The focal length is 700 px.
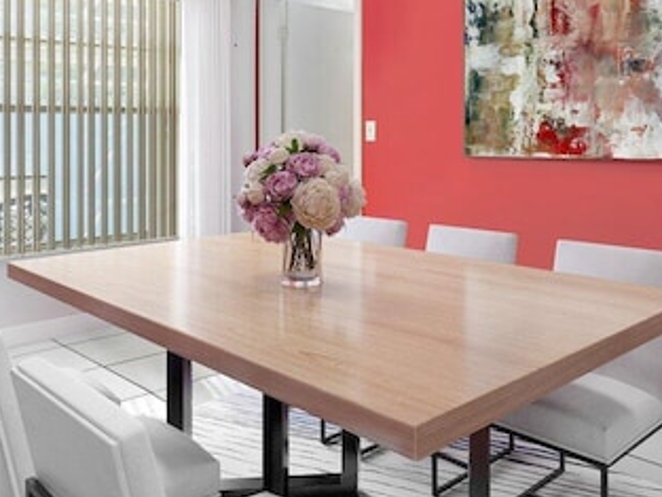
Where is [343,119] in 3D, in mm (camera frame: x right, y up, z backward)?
(111, 1141, -6086)

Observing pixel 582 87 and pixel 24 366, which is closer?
pixel 24 366

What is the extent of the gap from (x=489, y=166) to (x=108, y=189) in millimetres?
2536

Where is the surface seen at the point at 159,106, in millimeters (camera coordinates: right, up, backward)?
(-1211, 1008, -4884)

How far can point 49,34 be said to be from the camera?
14.2 feet

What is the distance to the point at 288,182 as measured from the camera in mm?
1974

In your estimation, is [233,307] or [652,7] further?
[652,7]

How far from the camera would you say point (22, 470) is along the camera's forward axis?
1.41 meters

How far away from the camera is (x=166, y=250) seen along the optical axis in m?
2.79

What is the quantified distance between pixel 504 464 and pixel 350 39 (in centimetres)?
436

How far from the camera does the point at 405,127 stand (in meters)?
4.28

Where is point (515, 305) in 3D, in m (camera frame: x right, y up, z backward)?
(0.48, -0.14, -1.87)

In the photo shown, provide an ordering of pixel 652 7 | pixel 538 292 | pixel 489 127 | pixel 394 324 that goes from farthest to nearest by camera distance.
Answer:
pixel 489 127
pixel 652 7
pixel 538 292
pixel 394 324

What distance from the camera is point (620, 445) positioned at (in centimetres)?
205

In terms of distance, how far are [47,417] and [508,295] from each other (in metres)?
1.29

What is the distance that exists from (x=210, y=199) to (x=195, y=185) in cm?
16

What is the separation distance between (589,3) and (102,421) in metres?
3.15

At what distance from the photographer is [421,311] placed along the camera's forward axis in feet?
5.96

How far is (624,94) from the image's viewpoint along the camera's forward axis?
10.7 feet

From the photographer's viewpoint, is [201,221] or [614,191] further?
[201,221]

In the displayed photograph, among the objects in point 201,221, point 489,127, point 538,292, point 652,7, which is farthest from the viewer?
point 201,221

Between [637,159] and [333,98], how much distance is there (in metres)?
3.16

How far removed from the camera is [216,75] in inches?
195
